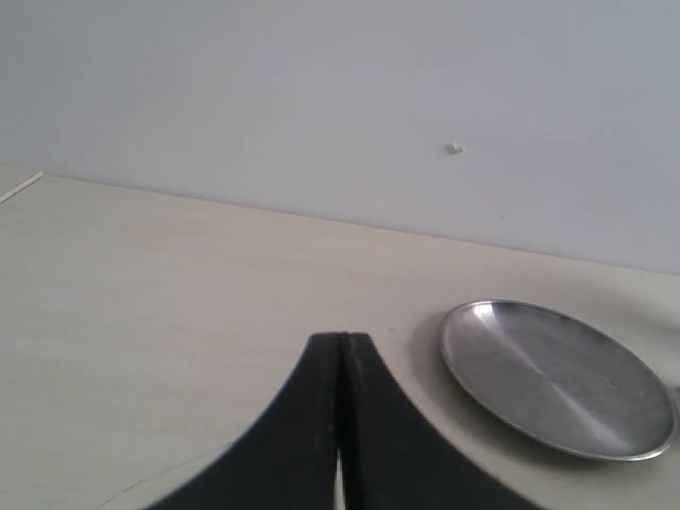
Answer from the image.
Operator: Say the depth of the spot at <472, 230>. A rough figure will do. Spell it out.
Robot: Seventy centimetres
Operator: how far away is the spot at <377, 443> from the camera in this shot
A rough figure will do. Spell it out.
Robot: Seven centimetres
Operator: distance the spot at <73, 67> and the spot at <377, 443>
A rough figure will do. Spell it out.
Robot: Sixty-seven centimetres
